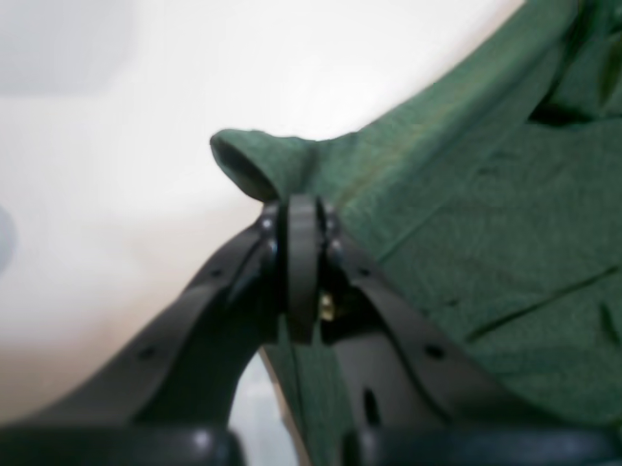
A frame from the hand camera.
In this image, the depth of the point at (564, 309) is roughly 7.6 in.
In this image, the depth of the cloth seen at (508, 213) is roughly 7.9 in.
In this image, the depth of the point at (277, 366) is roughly 8.2 in.
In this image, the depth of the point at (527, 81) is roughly 8.3 in.
